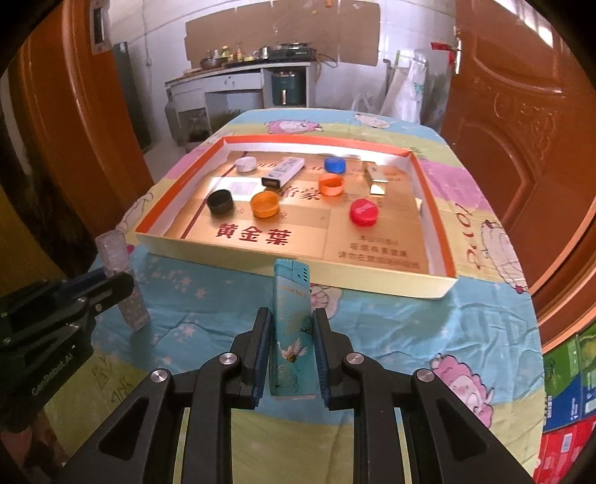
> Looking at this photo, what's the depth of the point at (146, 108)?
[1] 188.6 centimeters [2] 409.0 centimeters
[1] 188.6 centimeters
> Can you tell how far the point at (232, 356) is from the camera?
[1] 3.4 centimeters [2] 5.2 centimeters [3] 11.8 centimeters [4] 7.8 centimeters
[4] 7.8 centimeters
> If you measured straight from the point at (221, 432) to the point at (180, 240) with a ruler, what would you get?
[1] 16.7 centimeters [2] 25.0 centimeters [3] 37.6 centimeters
[1] 16.7 centimeters
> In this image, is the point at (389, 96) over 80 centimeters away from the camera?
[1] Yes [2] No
[1] Yes
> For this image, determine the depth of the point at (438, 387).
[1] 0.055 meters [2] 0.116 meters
[1] 0.055 meters
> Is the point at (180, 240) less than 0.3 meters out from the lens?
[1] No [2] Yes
[2] Yes
